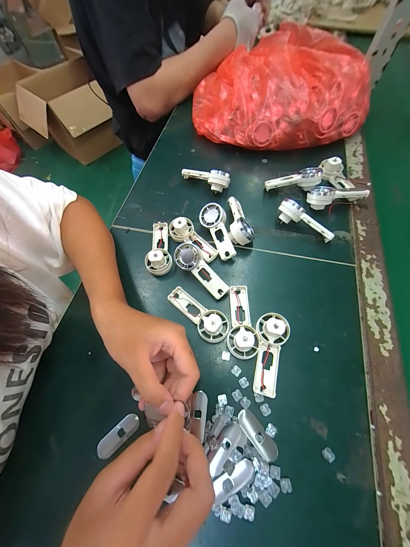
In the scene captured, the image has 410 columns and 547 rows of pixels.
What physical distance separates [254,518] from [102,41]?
83.2 centimetres

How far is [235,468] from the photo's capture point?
20.5cm

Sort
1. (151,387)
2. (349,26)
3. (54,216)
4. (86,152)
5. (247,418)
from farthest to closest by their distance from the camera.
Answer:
(86,152), (349,26), (54,216), (247,418), (151,387)

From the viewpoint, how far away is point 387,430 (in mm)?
214

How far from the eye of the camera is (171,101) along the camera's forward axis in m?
0.501

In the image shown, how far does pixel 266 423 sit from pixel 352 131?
0.528m

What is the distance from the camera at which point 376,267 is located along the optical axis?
0.298 meters

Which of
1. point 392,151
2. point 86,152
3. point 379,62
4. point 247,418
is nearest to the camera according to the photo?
point 247,418

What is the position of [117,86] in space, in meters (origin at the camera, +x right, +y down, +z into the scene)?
(-0.221, -0.471, 0.517)

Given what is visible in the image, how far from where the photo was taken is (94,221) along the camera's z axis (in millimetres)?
316

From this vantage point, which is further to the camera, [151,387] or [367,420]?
[367,420]

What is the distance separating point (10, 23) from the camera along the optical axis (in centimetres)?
57.5

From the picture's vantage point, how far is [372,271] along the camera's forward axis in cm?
29.6

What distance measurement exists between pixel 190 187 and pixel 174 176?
4.5 cm

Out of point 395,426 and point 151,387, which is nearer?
point 151,387

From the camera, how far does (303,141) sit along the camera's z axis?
0.396 meters

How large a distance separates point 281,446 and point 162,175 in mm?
458

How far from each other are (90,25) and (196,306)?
66.4 centimetres

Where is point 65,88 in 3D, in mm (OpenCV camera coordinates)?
(-596, -792, 879)

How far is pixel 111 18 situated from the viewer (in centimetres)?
41.7

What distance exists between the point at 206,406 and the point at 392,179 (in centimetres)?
66.2

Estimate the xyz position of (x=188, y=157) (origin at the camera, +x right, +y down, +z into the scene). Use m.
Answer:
(-0.035, -0.251, 0.443)

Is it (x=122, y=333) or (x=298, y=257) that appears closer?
(x=122, y=333)
